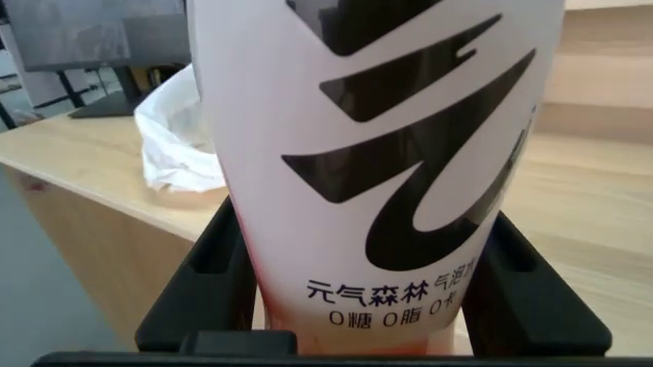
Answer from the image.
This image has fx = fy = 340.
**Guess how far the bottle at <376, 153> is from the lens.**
5.4 centimeters

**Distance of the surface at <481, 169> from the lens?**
6.0 centimeters

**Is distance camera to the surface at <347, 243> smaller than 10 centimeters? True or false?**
true

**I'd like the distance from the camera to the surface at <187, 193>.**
47.5 centimeters

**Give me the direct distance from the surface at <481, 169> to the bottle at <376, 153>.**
2.0 centimeters

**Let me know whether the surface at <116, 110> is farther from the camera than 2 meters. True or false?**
false

